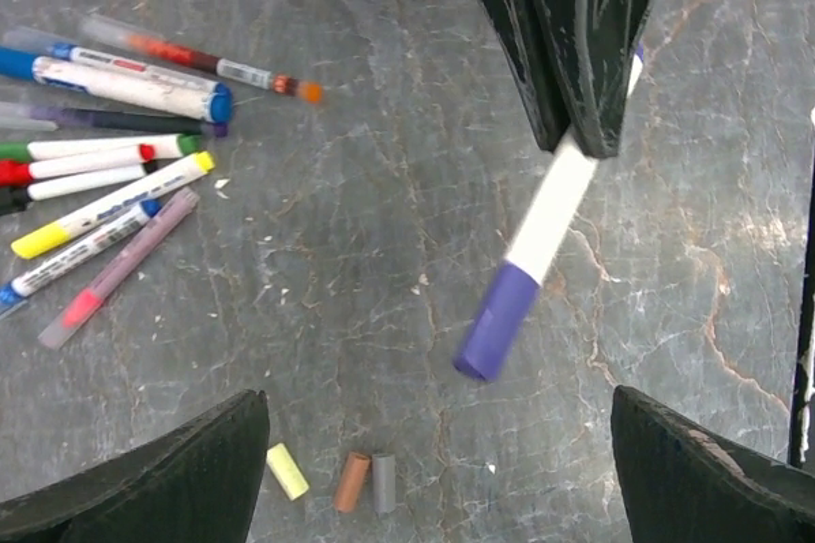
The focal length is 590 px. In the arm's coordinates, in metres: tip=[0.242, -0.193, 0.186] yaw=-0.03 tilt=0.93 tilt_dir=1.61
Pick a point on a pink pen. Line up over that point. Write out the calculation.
Pink pen: pixel (85, 306)
Spot straight below the gripper: (468, 376)
Gap right in the picture ≈ -0.212 m
Gap up in the picture ≈ 0.040 m
Picture right, in the arm's axes = (cos(yaw), sin(yaw)) = (cos(-0.03), sin(-0.03)) = (1.000, -0.030)
Picture up, in the arm's axes = (-sin(yaw), cos(yaw)) = (0.030, 1.000)
Move = gap right × picture right + gap up × picture up = -0.212 × (1.000, -0.030) + 0.040 × (0.030, 1.000) = (-0.211, 0.046) m
Target = tip + move = (0.242, -0.193) + (-0.211, 0.046) = (0.031, -0.147) m
Distance to move = √((-0.211)² + 0.046²) = 0.216 m
Lined up before moving (within 0.02 m)? 0.216 ≥ 0.02, so no
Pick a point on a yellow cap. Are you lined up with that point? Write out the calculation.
Yellow cap: pixel (48, 238)
Spot straight below the gripper: (468, 376)
Gap right in the picture ≈ -0.234 m
Gap up in the picture ≈ 0.078 m
Picture right, in the arm's axes = (cos(yaw), sin(yaw)) = (cos(-0.03), sin(-0.03)) = (1.000, -0.030)
Picture up, in the arm's axes = (-sin(yaw), cos(yaw)) = (0.030, 1.000)
Move = gap right × picture right + gap up × picture up = -0.234 × (1.000, -0.030) + 0.078 × (0.030, 1.000) = (-0.232, 0.085) m
Target = tip + move = (0.242, -0.193) + (-0.232, 0.085) = (0.010, -0.108) m
Distance to move = √((-0.232)² + 0.085²) = 0.247 m
Lined up (within 0.02 m)? 0.247 ≥ 0.02, so no
